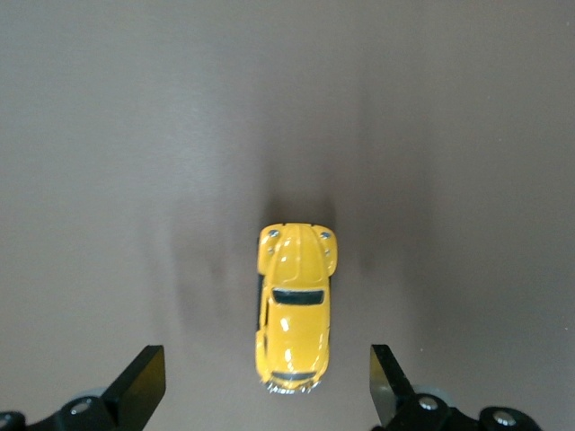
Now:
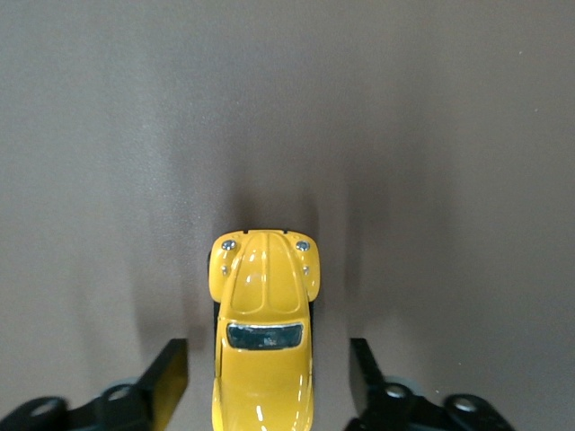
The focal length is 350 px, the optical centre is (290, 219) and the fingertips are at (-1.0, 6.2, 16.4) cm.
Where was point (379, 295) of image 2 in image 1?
[379, 271]
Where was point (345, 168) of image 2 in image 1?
[354, 169]
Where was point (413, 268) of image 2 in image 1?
[406, 251]
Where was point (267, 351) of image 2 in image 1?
[300, 306]
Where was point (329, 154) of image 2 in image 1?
[342, 161]
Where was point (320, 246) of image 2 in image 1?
[336, 232]
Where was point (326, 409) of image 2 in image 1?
[338, 355]
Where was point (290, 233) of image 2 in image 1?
[316, 226]
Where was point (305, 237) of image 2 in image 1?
[327, 229]
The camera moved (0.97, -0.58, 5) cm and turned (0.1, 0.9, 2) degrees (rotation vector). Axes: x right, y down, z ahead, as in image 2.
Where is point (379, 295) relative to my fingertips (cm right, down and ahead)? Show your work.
Same point in image 1: (379, 271)
Lens distortion: small
Corrected for the turn = (379, 271) rotated by (-0.1, -0.9, -2) degrees = (375, 268)
Disparity in y = 268 - 295 = -27 px
Pixels from centre = 268 - 219 = 49 px
Depth = (focal length * move down - pixels from centre * move ahead) / disparity = (350 * (-0.58) - 49 * 5) / (-27) = (-203 - 245) / (-27) = -448 / (-27) = 16.6 cm
Right of the camera = (x - centre x) * depth / focal length = (379 - 290) * 16.6 / 350 = 4.2 cm
Down from the camera = (y - centre y) * depth / focal length = (295 - 219) * 16.6 / 350 = 3.6 cm
Offset = (right, down, depth) - fingertips = (4.2, 3.6, 16.6) - (-1.0, 6.2, 16.4) = (5.2, -2.6, 0.2) cm
Would the fingertips close on that exact spot? no
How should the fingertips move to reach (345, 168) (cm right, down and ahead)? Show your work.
Same point in image 1: (354, 169)
Lens distortion: small
Corrected for the turn = (354, 169) rotated by (-0.1, -0.9, -2) degrees = (347, 168)
Disparity in x = 347 - 345 = 2 px, too small to triangulate
Depth ≈ 16.0 cm
Right of the camera = (x - centre x) * depth / focal length = (345 - 290) * 16.0 / 350 = 2.5 cm
Down from the camera = (y - centre y) * depth / focal length = (168 - 219) * 16.0 / 350 = -2.3 cm
Offset = (right, down, depth) - fingertips = (2.5, -2.3, 16.0) - (-1.0, 6.2, 16.4) = (3.5, -8.5, -0.4) cm
Would the fingertips close on that exact spot? no
